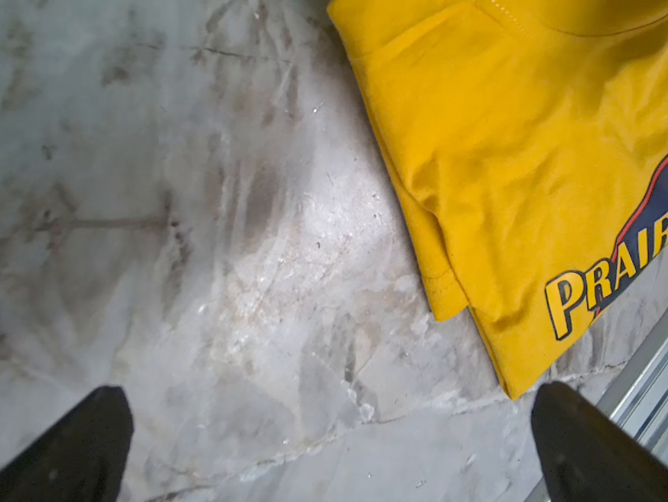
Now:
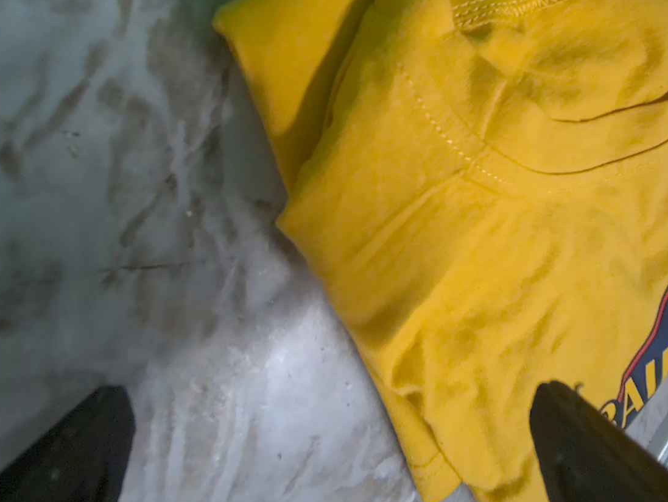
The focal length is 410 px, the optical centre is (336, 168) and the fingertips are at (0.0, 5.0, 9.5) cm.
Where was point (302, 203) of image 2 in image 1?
out of view
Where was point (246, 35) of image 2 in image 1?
out of view
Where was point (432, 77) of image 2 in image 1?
out of view
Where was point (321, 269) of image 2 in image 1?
[360, 50]
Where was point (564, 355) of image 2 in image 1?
[561, 201]
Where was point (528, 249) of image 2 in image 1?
[530, 92]
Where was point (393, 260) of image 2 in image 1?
[417, 59]
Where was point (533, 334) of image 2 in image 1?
[534, 175]
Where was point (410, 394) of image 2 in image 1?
[427, 199]
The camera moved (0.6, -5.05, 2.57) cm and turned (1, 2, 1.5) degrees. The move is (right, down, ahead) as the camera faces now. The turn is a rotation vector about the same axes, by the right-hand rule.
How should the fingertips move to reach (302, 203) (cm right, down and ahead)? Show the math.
Match in image 1: out of view, so can't triangulate
Depth: about 9.5 cm
Right of the camera = (x - centre x) * depth / focal length = (302 - 336) * 9.5 / 410 = -0.8 cm
Down from the camera = (y - centre y) * depth / focal length = (203 - 168) * 9.5 / 410 = 0.8 cm
Offset = (right, down, depth) - fingertips = (-0.8, 0.8, 9.5) - (0.0, 5.0, 9.5) = (-0.8, -4.2, 0.0) cm
If I closed now, would that point be between the fingertips? no
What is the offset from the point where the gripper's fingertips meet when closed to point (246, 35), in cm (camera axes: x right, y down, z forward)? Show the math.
Match in image 1: out of view, so can't triangulate
Depth: about 9.2 cm
Right of the camera: about -2.0 cm
Down from the camera: about -2.8 cm
Offset = (right, down, depth) - fingertips = (-2.0, -2.8, 9.2) - (0.0, 5.0, 9.5) = (-2.0, -7.8, -0.3) cm
If I closed now, would that point be between the fingertips? no
